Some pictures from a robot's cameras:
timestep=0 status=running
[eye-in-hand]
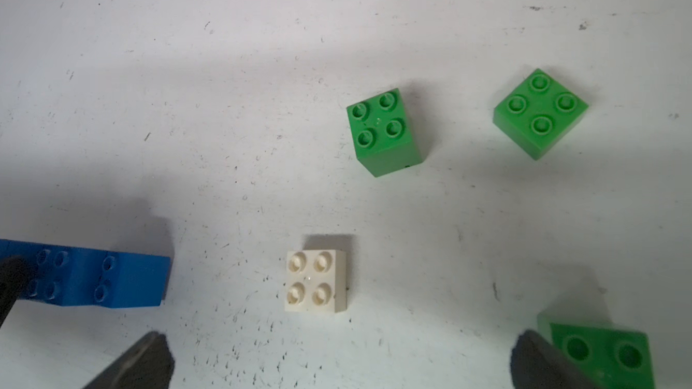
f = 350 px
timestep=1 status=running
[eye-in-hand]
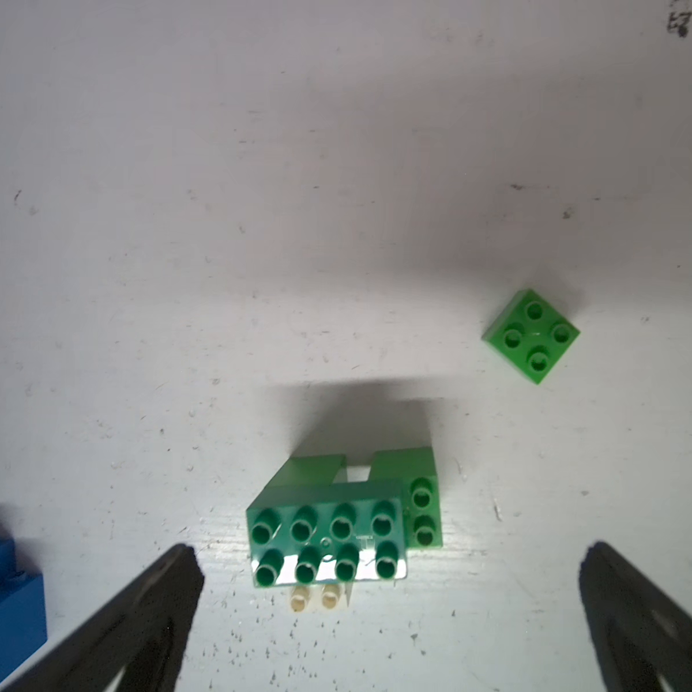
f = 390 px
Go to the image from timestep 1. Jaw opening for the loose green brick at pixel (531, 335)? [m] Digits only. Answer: 0.035
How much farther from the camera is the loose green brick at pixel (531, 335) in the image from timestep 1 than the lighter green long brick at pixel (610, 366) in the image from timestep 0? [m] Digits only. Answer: 0.058
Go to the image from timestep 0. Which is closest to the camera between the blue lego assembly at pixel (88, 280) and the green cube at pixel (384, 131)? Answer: green cube
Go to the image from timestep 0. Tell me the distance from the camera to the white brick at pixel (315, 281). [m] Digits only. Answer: 0.198
